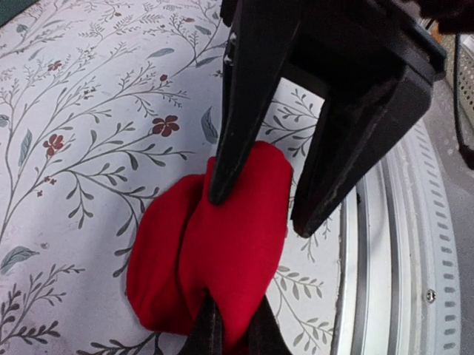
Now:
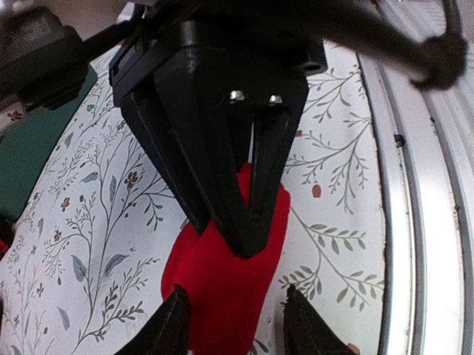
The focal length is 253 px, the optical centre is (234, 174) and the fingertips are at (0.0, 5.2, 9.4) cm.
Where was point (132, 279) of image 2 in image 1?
[43, 289]
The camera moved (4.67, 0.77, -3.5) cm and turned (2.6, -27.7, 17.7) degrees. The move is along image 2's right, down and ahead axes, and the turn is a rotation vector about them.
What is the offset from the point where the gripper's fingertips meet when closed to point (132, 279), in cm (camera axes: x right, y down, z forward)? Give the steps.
In image 1: (43, 289)
Lens distortion: too large to triangulate
Depth ≈ 14.7 cm
Right of the camera ≈ -6.7 cm
Down from the camera ≈ 7.0 cm
Offset = (right, down, depth) - fingertips = (-6.7, 7.0, 14.7) - (0.0, 5.2, 9.4) = (-6.7, 1.8, 5.3) cm
Would the fingertips close on that exact spot? no
